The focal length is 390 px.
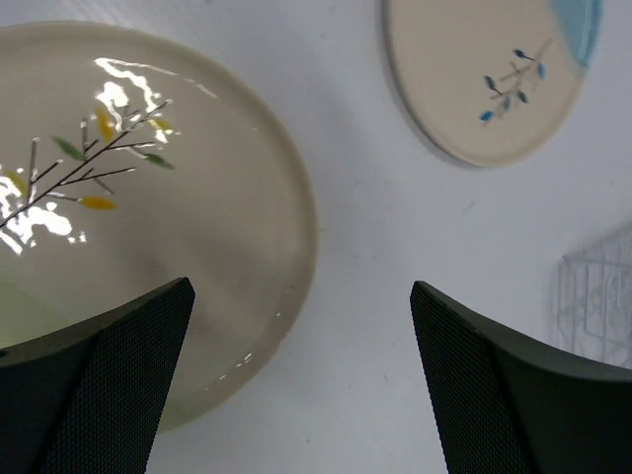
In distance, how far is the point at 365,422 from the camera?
311 millimetres

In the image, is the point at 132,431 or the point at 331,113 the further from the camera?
the point at 331,113

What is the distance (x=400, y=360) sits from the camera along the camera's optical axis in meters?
0.311

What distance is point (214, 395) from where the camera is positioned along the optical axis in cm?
23.5

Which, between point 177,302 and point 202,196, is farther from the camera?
point 202,196

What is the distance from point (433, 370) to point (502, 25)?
0.257 meters

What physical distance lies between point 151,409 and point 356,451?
0.819 ft

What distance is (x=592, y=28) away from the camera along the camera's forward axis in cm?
30.6

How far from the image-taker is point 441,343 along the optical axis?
0.373 ft

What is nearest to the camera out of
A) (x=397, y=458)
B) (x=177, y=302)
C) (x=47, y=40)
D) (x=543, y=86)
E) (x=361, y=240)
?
(x=177, y=302)

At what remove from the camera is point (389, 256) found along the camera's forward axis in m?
0.278

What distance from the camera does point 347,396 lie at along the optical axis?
0.294 m

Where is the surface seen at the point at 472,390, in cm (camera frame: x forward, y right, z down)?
(9.2, 3.8, 3.6)

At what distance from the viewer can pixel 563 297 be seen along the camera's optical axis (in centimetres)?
40.0

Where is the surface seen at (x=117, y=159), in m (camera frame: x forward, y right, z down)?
(0.181, -0.093, -0.038)

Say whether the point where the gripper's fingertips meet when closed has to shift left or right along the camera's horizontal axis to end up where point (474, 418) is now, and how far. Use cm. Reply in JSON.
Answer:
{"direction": "right", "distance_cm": 4.4}

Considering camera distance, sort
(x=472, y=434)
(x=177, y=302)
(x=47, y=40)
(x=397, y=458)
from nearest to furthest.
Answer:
(x=472, y=434) < (x=177, y=302) < (x=47, y=40) < (x=397, y=458)

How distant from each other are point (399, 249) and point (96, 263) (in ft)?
0.631

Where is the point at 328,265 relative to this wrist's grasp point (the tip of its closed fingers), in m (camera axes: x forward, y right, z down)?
(0.107, 0.015, -0.001)

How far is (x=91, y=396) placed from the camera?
84 millimetres

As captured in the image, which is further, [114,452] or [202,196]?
[202,196]

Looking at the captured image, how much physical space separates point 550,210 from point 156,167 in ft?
1.106

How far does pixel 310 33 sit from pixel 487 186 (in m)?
0.183

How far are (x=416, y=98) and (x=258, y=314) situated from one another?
0.559 feet

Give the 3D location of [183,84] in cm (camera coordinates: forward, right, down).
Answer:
(18.7, -6.4, -7.5)

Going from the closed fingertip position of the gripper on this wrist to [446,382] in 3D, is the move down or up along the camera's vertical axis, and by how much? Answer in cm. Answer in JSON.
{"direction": "down", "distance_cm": 2.3}

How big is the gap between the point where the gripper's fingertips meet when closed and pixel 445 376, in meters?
0.063
